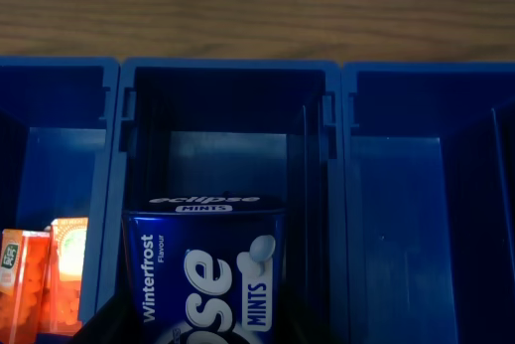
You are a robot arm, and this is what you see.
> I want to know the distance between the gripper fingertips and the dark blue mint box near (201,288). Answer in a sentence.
The distance from the fingertips to the dark blue mint box near (201,288) is 0.025 m.
